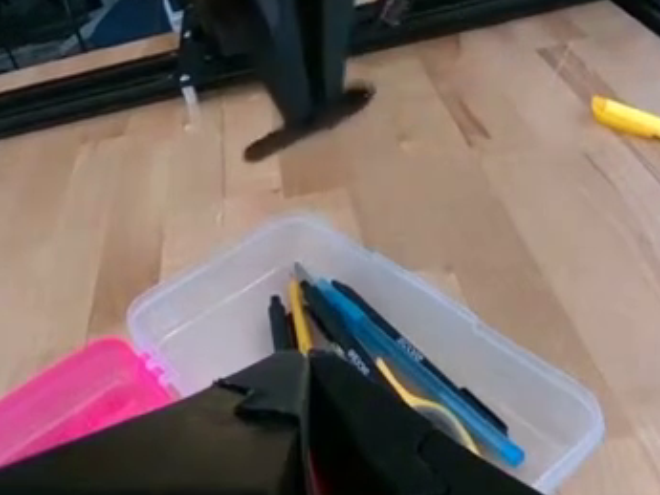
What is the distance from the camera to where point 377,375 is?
32.0 centimetres

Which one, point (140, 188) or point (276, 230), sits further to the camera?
point (140, 188)

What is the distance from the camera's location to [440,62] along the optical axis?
59.1cm

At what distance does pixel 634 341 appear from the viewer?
1.092 feet

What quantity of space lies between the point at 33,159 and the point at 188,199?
0.202 metres

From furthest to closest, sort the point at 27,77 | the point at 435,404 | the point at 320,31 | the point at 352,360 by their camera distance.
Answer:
the point at 27,77 → the point at 352,360 → the point at 435,404 → the point at 320,31

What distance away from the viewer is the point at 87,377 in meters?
0.329

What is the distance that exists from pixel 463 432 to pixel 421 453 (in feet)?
0.779

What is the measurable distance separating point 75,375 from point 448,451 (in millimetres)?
302

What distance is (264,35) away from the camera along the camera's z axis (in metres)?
0.240

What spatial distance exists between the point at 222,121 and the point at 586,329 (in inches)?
14.32

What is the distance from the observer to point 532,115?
0.502 meters

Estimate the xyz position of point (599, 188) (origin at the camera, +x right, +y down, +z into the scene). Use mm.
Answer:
(171, -37, 426)

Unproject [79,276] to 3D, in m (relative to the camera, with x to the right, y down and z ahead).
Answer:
(-0.183, 0.021, 0.431)

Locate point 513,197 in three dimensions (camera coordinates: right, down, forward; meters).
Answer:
(0.119, -0.032, 0.432)

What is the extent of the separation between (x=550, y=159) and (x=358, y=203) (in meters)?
0.135

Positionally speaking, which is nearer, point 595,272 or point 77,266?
point 595,272

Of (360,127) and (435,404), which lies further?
(360,127)

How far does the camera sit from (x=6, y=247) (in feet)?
1.541

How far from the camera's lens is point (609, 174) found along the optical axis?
0.435 m

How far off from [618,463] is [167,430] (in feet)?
0.904

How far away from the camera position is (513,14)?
634 millimetres

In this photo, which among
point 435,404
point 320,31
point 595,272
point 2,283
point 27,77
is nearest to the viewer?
point 320,31
